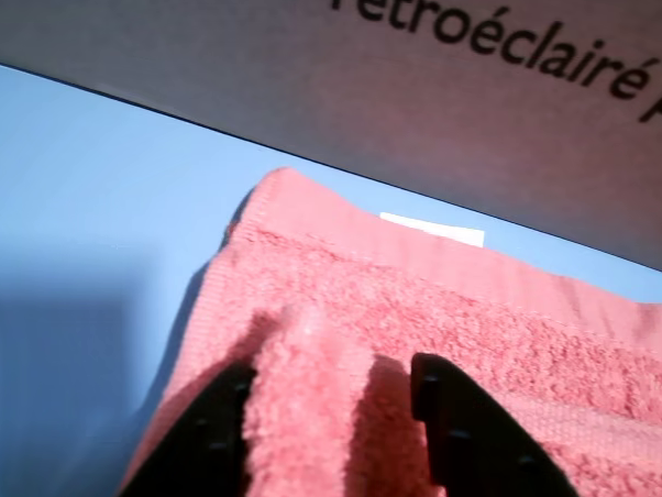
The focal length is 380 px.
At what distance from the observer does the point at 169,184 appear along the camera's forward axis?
110mm

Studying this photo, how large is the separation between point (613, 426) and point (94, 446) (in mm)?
116

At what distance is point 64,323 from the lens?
8.6 centimetres

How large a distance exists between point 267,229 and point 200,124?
0.05 meters

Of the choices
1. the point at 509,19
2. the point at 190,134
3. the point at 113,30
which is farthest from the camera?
the point at 190,134

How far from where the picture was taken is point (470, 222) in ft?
0.40

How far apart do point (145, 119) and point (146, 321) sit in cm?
6.7

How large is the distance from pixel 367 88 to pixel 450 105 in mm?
20

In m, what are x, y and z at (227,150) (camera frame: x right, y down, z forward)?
(-0.032, -0.031, 0.119)

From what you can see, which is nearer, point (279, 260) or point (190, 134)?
point (279, 260)

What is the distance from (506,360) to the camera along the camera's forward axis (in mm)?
95

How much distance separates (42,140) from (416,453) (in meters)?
0.13

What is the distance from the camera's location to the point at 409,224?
0.12m

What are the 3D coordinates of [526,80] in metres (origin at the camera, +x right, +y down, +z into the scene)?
(0.040, -0.035, 0.086)

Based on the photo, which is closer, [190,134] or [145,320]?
[145,320]

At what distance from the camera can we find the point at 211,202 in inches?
4.30

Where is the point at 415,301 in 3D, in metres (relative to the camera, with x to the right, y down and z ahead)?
(0.021, 0.013, 0.096)

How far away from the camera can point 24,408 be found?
76mm

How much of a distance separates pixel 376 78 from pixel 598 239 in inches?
3.21

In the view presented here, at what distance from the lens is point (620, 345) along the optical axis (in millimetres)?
102

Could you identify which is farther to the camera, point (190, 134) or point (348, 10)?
point (190, 134)

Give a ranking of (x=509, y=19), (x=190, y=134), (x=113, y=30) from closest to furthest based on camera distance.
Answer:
(x=509, y=19) < (x=113, y=30) < (x=190, y=134)

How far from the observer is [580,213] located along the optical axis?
0.11m
